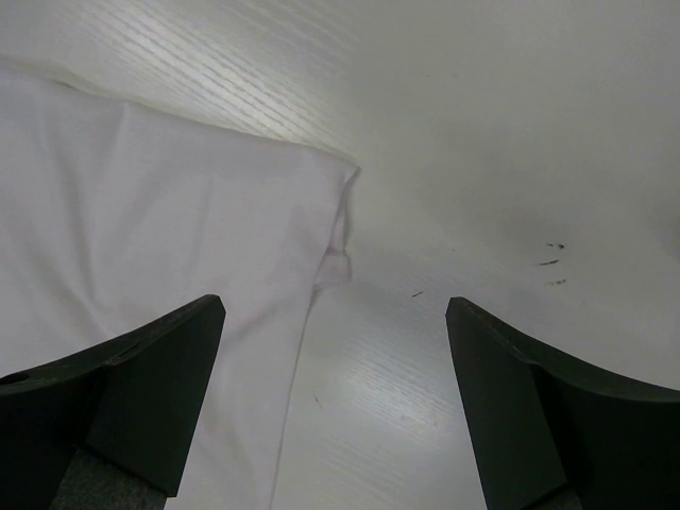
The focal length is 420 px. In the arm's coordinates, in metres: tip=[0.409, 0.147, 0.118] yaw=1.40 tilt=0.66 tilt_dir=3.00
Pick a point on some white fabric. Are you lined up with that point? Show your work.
White fabric: pixel (138, 211)
Spot straight below the gripper: (345, 247)
Error right in the picture ~ -0.123 m
Error up in the picture ~ 0.021 m
Picture right, in the arm's axes = (cos(yaw), sin(yaw)) = (cos(1.40), sin(1.40)) = (0.170, 0.985)
Picture up, in the arm's axes = (-sin(yaw), cos(yaw)) = (-0.985, 0.170)
Move = error right * picture right + error up * picture up = -0.123 * (0.170, 0.985) + 0.021 * (-0.985, 0.170) = (-0.042, -0.118) m
Target = tip + move = (0.409, 0.147) + (-0.042, -0.118) = (0.367, 0.029) m
Distance to move = sqrt((-0.042)**2 + (-0.118)**2) = 0.125 m
Lined up (within 0.02 m)? 0.125 >= 0.02, so no
